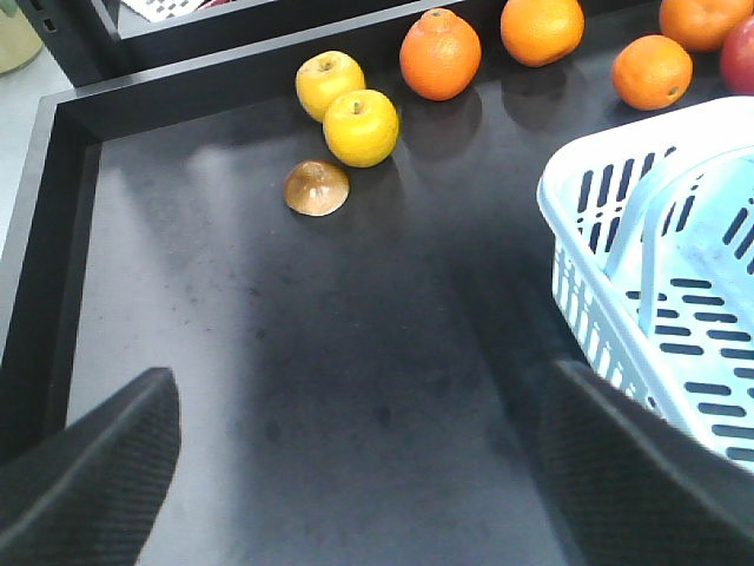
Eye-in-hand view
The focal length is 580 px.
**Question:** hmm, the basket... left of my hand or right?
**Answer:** right

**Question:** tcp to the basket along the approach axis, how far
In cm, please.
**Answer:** 18.5

